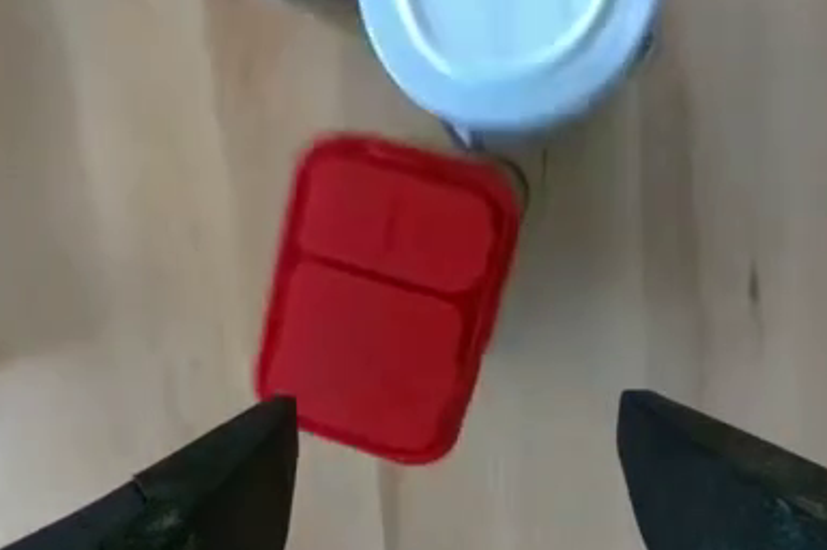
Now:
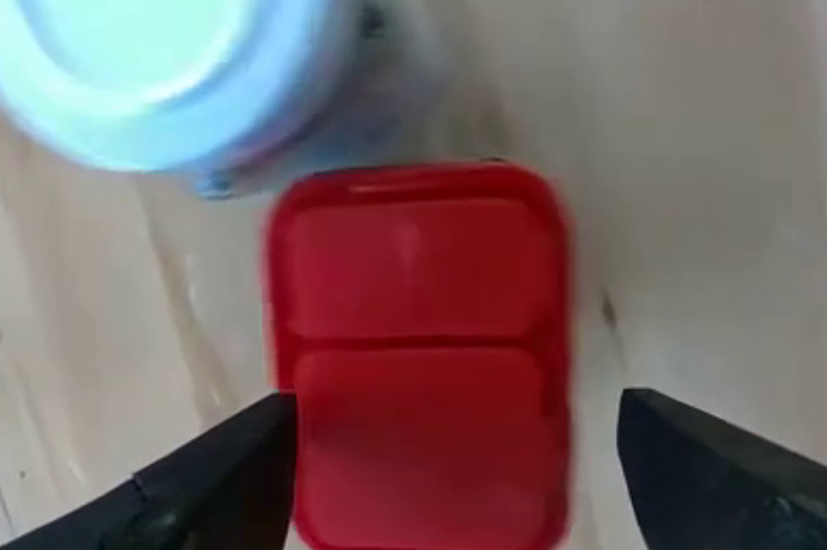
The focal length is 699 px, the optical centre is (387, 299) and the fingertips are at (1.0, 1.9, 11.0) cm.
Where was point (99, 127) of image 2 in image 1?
[443, 85]
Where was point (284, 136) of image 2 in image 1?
[572, 125]
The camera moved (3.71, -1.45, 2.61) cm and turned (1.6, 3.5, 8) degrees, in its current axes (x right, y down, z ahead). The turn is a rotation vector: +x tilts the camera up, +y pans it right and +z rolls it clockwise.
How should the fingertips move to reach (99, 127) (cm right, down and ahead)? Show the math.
Match in image 1: (443, 85)
Lens distortion: small
With the camera's turn undone = (443, 85) rotated by (-1.6, -3.5, -8) degrees = (371, 104)
Parallax in x = 371 − 99 = 272 px
Pixels from centre = 371 − 387 = -16 px
Depth = (focal length × move right − pixels from centre × move ahead) / parallax = (699 × 3.71 − (-16) × 2.61) / 272 = (2593.29 − (-41.76)) / 272 = 2635.05 / 272 = 9.7 cm
Right of the camera = (x − centre x) × depth / focal length = (99 − 387) × 9.7 / 699 = -4.0 cm
Down from the camera = (y − centre y) × depth / focal length = (127 − 299) × 9.7 / 699 = -2.4 cm
Offset = (right, down, depth) − fingertips = (-4.0, -2.4, 9.7) − (1.0, 1.9, 11.0) = (-5.0, -4.3, -1.3) cm
If I closed now, would that point be between the fingertips? no
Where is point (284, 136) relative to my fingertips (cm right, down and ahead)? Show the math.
Match in image 1: (572, 125)
Lens distortion: small
With the camera's turn undone = (572, 125) rotated by (-1.6, -3.5, -8) degrees = (502, 127)
Parallax in x = 502 − 284 = 218 px
Pixels from centre = 502 − 387 = 115 px
Depth = (focal length × move right − pixels from centre × move ahead) / parallax = (699 × 3.71 − 115 × 2.61) / 218 = (2593.29 − 300.15) / 218 = 2293.14 / 218 = 10.5 cm
Right of the camera = (x − centre x) × depth / focal length = (284 − 387) × 10.5 / 699 = -1.5 cm
Down from the camera = (y − centre y) × depth / focal length = (136 − 299) × 10.5 / 699 = -2.4 cm
Offset = (right, down, depth) − fingertips = (-1.5, -2.4, 10.5) − (1.0, 1.9, 11.0) = (-2.5, -4.3, -0.5) cm
If I closed now, would that point be between the fingertips? no
